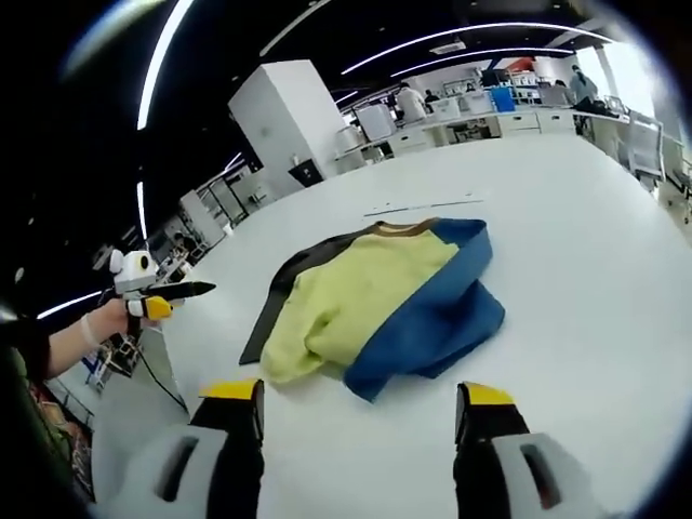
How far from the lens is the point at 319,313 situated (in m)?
0.26

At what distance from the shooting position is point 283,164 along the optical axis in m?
2.84

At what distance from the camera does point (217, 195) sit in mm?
4916

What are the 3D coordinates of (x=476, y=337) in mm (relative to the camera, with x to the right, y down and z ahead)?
(103, 52, 174)

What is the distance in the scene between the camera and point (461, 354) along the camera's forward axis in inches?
7.15

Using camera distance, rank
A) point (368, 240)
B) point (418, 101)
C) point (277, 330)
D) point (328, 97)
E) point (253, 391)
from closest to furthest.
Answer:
point (253, 391) < point (277, 330) < point (368, 240) < point (328, 97) < point (418, 101)

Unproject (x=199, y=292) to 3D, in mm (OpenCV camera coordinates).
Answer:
(-278, 26, 334)

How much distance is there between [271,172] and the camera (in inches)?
119.41

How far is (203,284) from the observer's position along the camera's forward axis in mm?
339

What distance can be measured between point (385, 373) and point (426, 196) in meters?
0.42

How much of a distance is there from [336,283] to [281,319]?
9.5 centimetres

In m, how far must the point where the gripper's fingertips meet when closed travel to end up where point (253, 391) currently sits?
0.07

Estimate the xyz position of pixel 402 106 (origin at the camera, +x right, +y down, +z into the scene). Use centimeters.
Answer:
(83.5, -314.1, 327.1)

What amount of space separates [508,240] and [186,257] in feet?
18.36

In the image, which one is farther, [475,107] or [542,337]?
[475,107]

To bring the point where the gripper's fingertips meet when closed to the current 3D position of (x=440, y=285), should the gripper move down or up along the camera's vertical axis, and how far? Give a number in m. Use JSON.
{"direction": "up", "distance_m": 0.048}

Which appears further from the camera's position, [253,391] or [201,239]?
[201,239]

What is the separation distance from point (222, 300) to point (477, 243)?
615 mm

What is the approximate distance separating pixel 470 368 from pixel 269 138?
11.318 ft

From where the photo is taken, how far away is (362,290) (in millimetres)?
297

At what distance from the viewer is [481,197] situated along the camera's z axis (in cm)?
37.5

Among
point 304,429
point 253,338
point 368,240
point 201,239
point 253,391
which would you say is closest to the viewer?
point 253,391

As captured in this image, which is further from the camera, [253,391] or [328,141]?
[328,141]

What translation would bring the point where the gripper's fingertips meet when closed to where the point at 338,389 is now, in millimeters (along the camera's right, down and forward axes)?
(-30, 58, 84)

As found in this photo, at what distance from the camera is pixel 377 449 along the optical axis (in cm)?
14.9

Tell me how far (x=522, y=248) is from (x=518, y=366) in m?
0.17

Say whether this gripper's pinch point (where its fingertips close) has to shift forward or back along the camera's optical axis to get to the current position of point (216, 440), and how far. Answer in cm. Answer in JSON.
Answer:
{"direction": "back", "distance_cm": 7.7}
